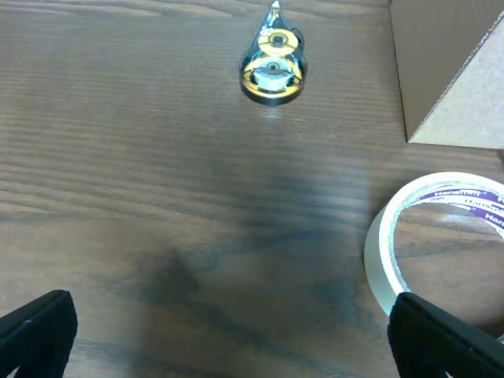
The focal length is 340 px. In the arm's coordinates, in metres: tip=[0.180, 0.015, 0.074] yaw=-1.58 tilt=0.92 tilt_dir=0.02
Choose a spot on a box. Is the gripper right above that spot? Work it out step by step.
Box: pixel (480, 46)
Where the gripper would land: (234, 332)
Error right in the picture ≈ 0.110 m
Error up in the picture ≈ 0.112 m
Picture right, in the arm's axes = (cos(yaw), sin(yaw)) = (cos(-1.58), sin(-1.58)) = (-0.009, -1.000)
Picture up, in the arm's axes = (-sin(yaw), cos(yaw)) = (1.000, -0.009)
Move = error right × picture right + error up × picture up = 0.110 × (-0.009, -1.000) + 0.112 × (1.000, -0.009) = (0.111, -0.111) m
New position = tip + move = (0.180, 0.015) + (0.111, -0.111) = (0.291, -0.096) m
Length of the move = √(0.111² + (-0.111)²) = 0.157 m
Lined up (within 0.02 m)? 0.157 ≥ 0.02, so no
